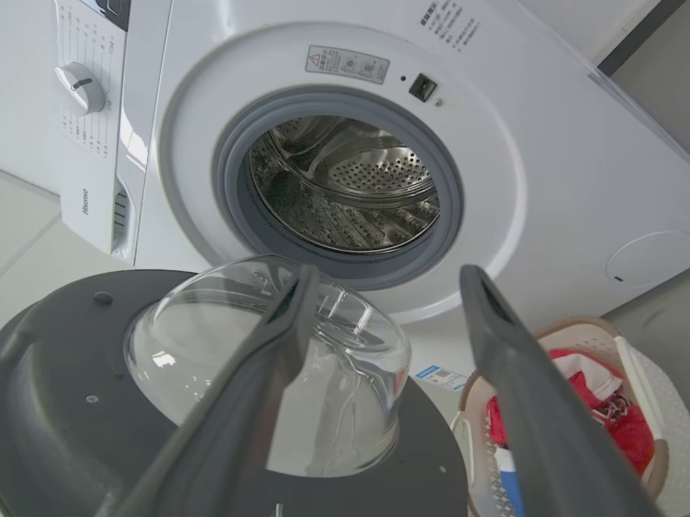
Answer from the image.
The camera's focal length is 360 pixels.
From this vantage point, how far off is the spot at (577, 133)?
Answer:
35 centimetres
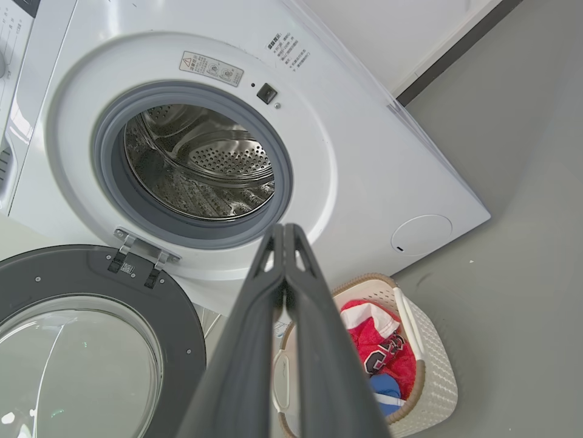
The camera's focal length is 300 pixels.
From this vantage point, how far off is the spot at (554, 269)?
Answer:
47 centimetres
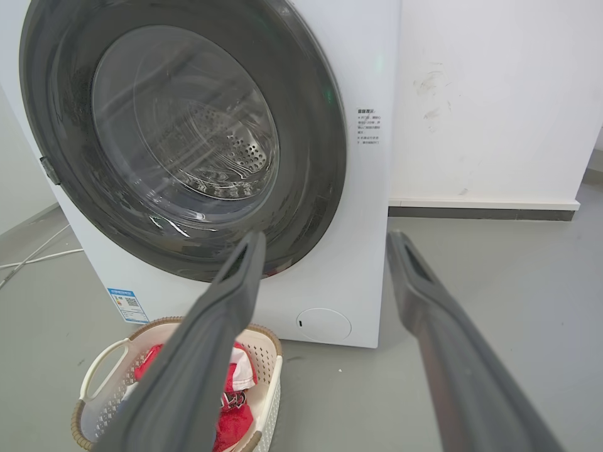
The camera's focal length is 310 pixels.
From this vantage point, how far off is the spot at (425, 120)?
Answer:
94 centimetres
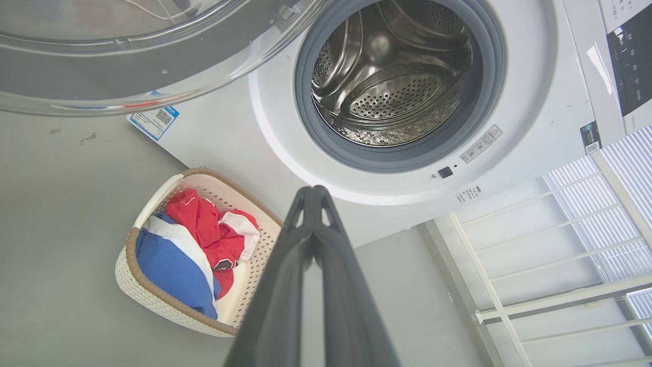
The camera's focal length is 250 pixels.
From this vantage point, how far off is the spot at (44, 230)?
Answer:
37 centimetres
